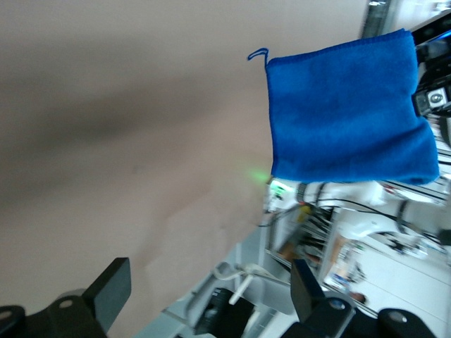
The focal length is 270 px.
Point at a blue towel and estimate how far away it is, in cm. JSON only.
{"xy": [345, 122], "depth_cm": 31.1}
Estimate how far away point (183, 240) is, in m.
0.80
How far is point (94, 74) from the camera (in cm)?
45.9
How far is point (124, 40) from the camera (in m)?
0.48
